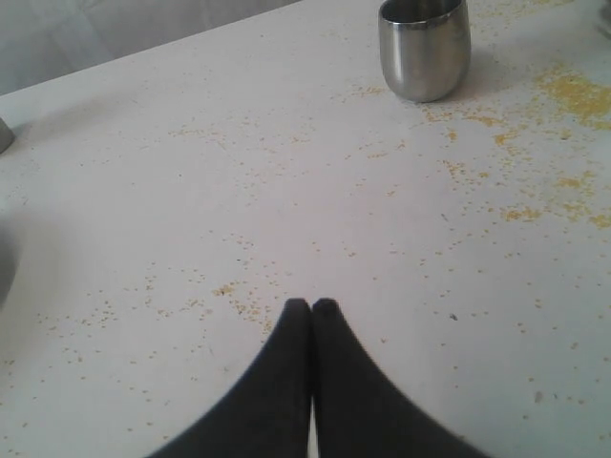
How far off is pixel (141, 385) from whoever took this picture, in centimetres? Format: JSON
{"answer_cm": 27.0}
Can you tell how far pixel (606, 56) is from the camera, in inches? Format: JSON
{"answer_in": 15.4}
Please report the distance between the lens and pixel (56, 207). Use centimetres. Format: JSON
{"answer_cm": 43.3}
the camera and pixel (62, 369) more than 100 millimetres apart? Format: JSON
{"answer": true}
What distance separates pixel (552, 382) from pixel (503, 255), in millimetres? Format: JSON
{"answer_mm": 78}
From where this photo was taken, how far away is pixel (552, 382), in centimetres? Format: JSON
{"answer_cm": 21.8}
